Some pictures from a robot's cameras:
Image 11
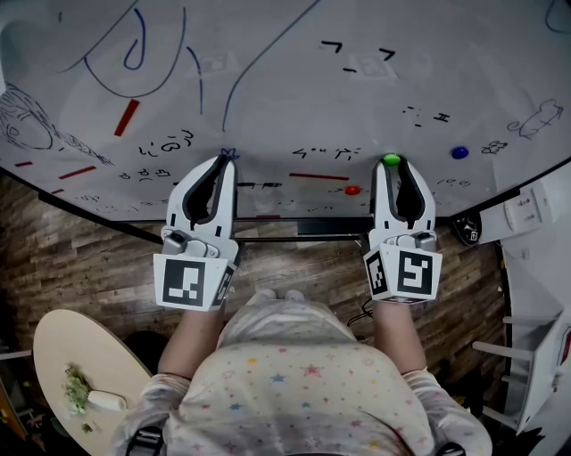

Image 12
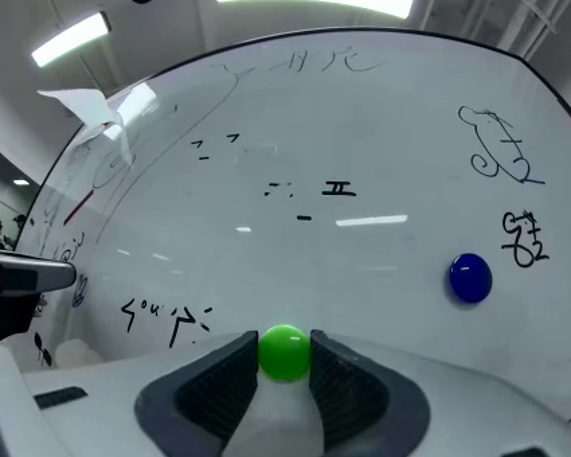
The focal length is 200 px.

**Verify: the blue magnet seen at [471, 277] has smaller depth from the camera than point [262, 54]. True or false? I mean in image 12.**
true

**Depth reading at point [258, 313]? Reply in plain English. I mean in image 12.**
Somewhere near 11.8 centimeters.

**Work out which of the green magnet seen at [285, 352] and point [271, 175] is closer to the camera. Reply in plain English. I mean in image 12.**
The green magnet seen at [285, 352] is closer.

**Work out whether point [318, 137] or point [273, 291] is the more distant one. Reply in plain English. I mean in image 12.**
Point [318, 137] is further away.

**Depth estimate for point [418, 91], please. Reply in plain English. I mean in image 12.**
Depth: 17.6 centimeters.

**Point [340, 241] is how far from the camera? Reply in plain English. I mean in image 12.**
Roughly 12.6 centimeters from the viewpoint.

